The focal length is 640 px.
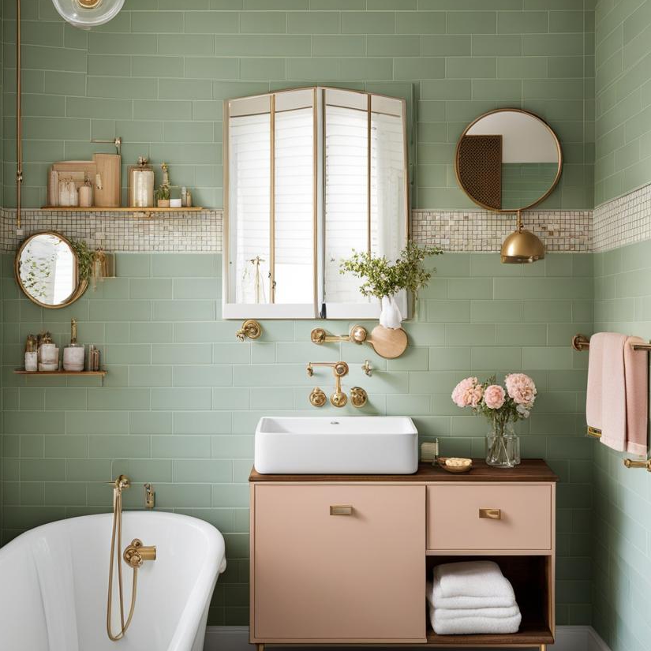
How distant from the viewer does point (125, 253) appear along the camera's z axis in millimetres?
2837

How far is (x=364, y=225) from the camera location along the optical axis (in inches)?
111

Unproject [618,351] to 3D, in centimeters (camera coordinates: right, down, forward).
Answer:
(106, 9, 232)

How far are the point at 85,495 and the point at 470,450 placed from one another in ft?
5.62

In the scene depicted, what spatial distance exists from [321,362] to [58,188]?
1373 mm

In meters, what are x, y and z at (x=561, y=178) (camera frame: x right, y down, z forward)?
(1.04, -0.65, 2.85)

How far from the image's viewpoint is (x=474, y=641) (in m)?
2.41

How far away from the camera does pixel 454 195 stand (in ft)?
9.33

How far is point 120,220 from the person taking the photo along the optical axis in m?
2.83

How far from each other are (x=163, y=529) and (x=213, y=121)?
5.75 ft

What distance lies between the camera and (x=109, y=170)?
2806 mm

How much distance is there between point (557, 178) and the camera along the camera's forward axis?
281cm

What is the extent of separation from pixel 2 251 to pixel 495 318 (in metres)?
2.17

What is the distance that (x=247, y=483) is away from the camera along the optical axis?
9.33ft

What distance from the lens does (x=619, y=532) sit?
258cm

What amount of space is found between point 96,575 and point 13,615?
40 cm

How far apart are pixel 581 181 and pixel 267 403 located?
1702 millimetres

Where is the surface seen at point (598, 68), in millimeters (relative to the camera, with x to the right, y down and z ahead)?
(1183, -1114, 2806)
